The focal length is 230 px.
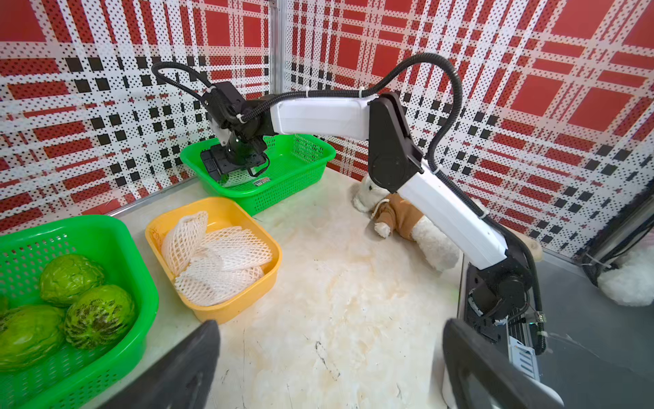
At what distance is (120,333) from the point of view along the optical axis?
0.31 m

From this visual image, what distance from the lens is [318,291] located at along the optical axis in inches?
17.34

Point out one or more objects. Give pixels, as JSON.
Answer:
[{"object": "small sticker", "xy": [261, 181]}]

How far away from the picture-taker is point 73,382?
21.9 cm

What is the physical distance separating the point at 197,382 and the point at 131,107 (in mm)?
637

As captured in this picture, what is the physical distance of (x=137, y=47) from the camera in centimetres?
47.5

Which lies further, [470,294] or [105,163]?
[105,163]

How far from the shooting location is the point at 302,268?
475 millimetres

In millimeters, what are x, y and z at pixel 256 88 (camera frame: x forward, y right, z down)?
(782, -251, -361)

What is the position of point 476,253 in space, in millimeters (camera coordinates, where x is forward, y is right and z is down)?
(365, 231, 76)

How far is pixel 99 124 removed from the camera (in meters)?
0.47

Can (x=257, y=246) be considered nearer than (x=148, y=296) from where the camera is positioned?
No

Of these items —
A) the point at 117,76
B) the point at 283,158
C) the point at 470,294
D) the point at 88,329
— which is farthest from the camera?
the point at 283,158

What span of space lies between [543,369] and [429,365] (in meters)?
0.20

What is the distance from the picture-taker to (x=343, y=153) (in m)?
0.83

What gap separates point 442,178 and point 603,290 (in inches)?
21.47

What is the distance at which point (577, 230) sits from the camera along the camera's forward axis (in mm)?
592

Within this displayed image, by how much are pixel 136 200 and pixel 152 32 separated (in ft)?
1.21
